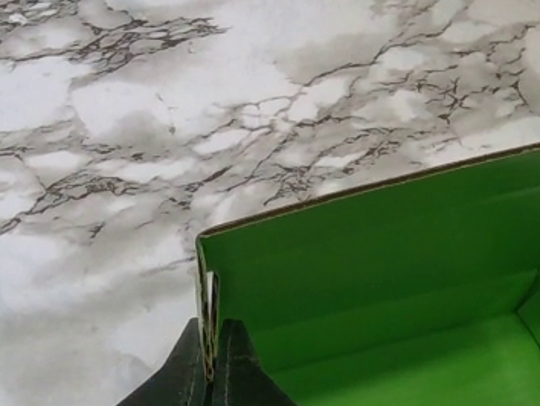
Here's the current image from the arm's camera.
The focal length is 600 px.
In camera coordinates, the point at (408, 229) has a depth of 139 millimeters.
The camera sees the point at (437, 356) at a depth of 211 millimeters.
The range from the camera to the point at (139, 342) is 205 millimeters.
From the look of it, the point at (401, 269) is 160 millimeters from the camera.
